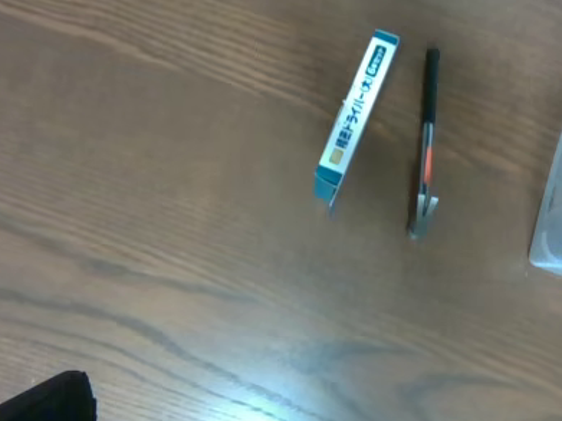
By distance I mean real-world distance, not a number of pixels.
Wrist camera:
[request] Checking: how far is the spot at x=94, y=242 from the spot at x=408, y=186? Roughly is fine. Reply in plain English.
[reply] Between the spot at x=94, y=242 and the spot at x=408, y=186, the distance is 29 cm.
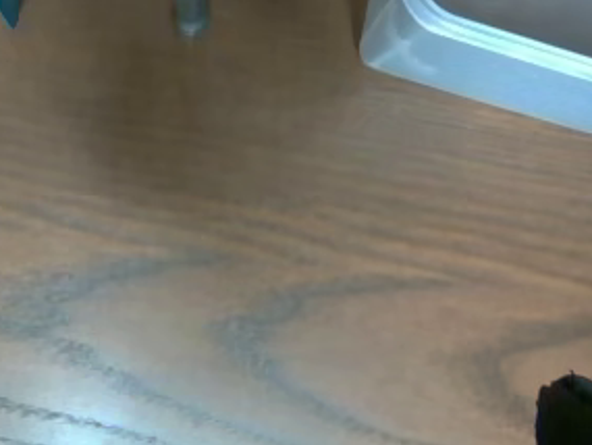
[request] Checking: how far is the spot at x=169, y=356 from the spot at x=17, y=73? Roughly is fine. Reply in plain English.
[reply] Between the spot at x=169, y=356 and the spot at x=17, y=73, the distance is 14 cm.
